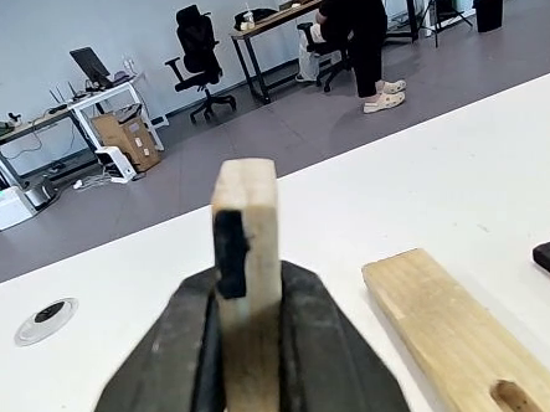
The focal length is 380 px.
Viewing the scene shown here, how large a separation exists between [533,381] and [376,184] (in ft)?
0.916

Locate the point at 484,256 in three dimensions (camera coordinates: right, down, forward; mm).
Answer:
(156, 38, 284)

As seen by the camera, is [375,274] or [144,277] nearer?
[375,274]

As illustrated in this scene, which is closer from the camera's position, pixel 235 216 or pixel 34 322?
pixel 235 216

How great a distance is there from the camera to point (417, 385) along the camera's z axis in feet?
0.655

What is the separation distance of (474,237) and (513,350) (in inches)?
5.50

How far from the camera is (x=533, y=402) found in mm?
156

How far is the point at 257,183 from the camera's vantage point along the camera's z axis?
0.251 feet

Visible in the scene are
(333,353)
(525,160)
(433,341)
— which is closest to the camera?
(333,353)

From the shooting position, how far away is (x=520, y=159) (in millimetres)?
380

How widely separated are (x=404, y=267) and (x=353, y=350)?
0.211 meters

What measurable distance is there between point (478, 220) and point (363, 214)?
102 millimetres

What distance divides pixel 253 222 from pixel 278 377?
0.034 metres

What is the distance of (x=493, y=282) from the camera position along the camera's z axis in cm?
25.9

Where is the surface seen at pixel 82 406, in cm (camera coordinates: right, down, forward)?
(-15.4, 16.1, 28.8)

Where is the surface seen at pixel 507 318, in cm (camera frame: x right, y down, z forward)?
(14.1, 6.8, 23.0)

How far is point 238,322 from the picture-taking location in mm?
73

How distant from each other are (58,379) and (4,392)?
0.204ft

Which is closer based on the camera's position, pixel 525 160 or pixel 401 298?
pixel 401 298

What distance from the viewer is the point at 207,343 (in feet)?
0.219

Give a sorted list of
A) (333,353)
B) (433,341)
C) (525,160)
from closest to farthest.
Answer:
(333,353), (433,341), (525,160)

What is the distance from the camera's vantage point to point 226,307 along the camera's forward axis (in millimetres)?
72

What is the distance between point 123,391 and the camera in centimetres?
5.8
